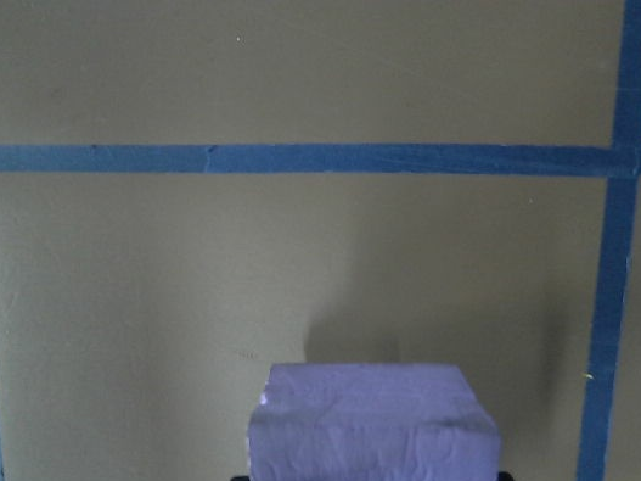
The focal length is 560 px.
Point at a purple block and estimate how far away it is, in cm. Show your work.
Location: (375, 474)
Endpoints: (251, 474), (496, 474)
Apparent span = 496 - 251 = 245 px
Real span: about 5.9 cm
Depth = focal length * real span / apparent span = 560 * 5.9 / 245 = 13.5 cm
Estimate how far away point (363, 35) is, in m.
0.188
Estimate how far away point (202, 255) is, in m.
0.209
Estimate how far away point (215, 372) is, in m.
0.217
